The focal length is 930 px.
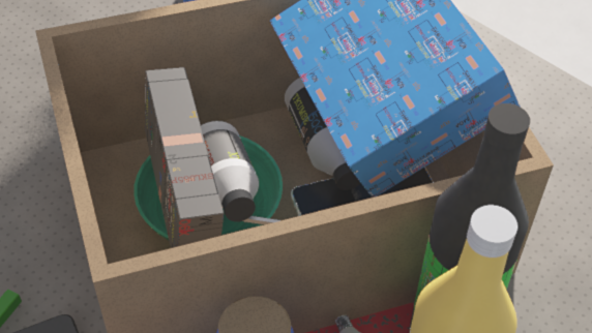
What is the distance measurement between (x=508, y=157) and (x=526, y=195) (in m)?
0.170

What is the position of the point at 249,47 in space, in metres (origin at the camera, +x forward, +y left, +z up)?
(0.988, 0.048, 0.126)

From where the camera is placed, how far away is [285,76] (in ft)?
3.403

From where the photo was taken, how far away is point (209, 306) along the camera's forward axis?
799mm

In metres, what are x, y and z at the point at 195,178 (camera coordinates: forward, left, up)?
(0.832, 0.089, -0.011)

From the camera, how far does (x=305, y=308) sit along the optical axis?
85.4 cm

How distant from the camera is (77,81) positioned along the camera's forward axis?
3.115ft

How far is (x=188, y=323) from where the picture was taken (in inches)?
31.83

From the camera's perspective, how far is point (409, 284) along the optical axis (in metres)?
0.883

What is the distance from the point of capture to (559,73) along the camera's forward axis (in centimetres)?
112.4

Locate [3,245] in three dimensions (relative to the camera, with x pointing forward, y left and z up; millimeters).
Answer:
(948, 294, -80)

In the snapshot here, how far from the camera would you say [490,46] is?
1154mm

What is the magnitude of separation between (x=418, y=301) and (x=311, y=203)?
0.301m

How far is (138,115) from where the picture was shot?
3.319ft

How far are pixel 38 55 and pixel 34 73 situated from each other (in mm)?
32
